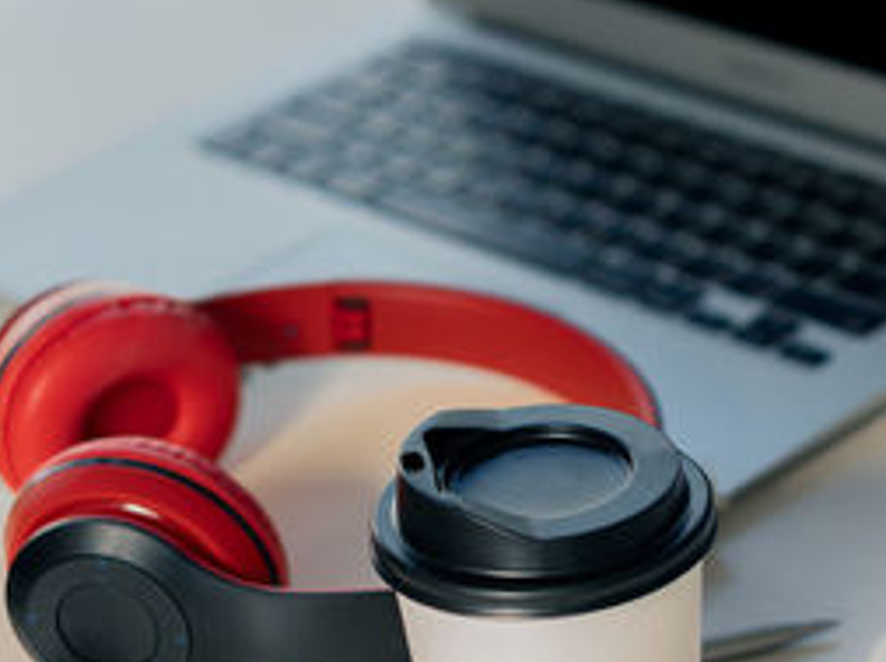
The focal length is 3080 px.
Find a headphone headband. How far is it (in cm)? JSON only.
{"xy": [428, 334], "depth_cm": 87.4}
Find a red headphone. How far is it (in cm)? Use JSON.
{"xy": [159, 478], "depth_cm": 72.1}
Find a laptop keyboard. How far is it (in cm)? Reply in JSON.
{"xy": [621, 197], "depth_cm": 97.6}
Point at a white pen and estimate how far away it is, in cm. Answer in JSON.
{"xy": [709, 660], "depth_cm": 77.7}
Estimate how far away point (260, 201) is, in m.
0.997
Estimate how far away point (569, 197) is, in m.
0.982
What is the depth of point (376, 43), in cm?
109.3
